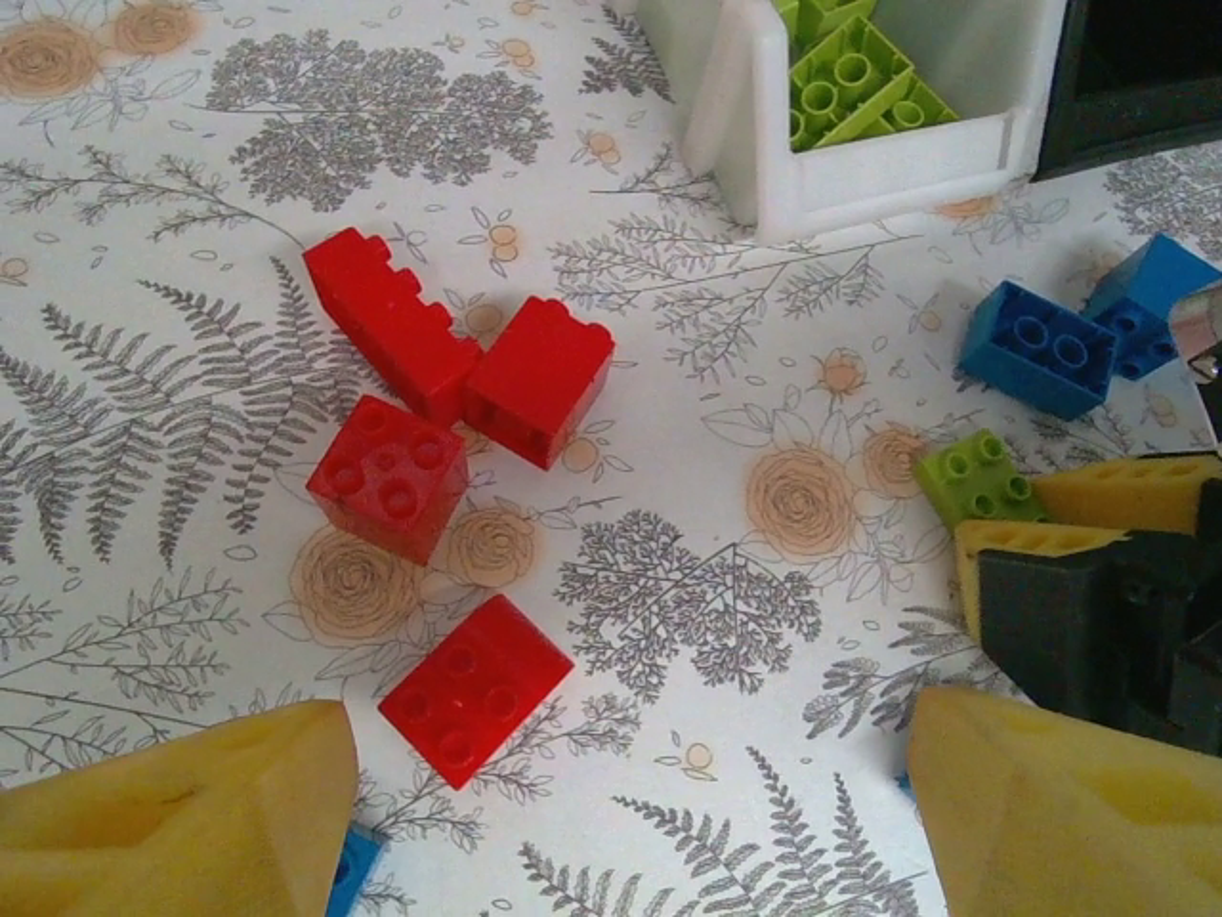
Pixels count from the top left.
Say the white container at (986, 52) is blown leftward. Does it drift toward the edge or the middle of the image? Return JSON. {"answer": "the middle"}
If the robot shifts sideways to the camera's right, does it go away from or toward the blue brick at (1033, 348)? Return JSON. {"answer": "toward"}
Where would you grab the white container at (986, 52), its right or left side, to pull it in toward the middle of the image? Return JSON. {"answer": "left"}
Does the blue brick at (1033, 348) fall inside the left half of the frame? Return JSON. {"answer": "no"}
